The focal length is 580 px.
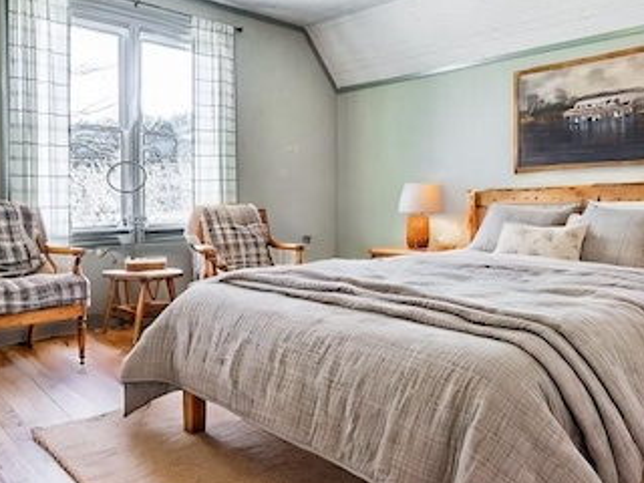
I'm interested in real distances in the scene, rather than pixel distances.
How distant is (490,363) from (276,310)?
31.2 inches

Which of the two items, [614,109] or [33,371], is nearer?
[33,371]

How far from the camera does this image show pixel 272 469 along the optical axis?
6.93 feet

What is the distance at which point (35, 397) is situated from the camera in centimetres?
277

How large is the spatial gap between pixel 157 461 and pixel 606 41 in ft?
12.9

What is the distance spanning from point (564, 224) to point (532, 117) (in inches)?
40.8

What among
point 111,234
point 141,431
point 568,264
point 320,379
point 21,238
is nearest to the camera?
point 320,379

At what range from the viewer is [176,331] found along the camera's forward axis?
2.30 meters

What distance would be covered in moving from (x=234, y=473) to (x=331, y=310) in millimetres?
703

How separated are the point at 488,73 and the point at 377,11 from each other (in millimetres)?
1067

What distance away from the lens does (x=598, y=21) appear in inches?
162

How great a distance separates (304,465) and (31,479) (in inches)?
38.9

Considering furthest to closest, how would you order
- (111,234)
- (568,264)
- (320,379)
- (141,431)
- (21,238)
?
(111,234) → (21,238) → (568,264) → (141,431) → (320,379)

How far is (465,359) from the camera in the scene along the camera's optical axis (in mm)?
1483

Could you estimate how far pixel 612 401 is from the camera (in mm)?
1649

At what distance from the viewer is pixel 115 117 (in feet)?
14.0

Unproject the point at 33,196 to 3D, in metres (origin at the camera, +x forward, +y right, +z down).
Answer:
(3.71, -1.97, -0.31)

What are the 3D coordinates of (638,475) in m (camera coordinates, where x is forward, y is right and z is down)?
(1.59, 0.80, 0.60)

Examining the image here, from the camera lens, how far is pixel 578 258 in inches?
136

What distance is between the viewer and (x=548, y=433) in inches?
53.8

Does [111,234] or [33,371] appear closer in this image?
[33,371]

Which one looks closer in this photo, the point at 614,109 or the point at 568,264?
the point at 568,264

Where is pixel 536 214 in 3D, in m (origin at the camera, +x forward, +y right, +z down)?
(3.93, 1.36, -0.18)
